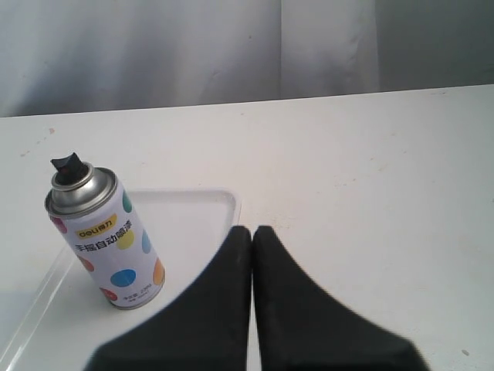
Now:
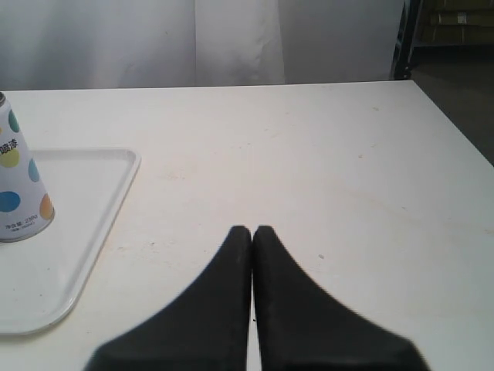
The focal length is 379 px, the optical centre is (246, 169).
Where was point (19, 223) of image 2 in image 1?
[135, 294]
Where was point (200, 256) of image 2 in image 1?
hidden
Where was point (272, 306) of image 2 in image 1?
on the gripper
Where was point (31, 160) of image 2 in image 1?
[143, 233]
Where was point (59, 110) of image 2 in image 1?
[151, 135]
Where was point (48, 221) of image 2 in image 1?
[160, 285]
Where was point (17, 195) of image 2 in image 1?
[133, 271]
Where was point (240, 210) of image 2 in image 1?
[358, 278]
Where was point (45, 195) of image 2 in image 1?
[156, 261]
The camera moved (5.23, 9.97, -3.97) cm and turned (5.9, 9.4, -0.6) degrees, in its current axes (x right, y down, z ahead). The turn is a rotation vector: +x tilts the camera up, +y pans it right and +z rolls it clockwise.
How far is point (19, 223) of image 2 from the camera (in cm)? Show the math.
Same point in image 1: (135, 294)
Lens distortion: small
With the camera's turn undone = (135, 294) rotated by (-5.9, -9.4, 0.6) degrees = (55, 348)
Disparity in y = 348 - 223 = 125 px
Pixels from centre = 348 - 169 = 179 px
Depth = (focal length * move down - pixels from centre * move ahead) / disparity = (379 * 9.97 - 179 * (-3.97)) / 125 = (3778.63 - (-710.63)) / 125 = 4489.26 / 125 = 35.9 cm
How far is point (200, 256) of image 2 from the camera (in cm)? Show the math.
Same point in image 1: hidden, so can't triangulate
Depth: about 35.5 cm
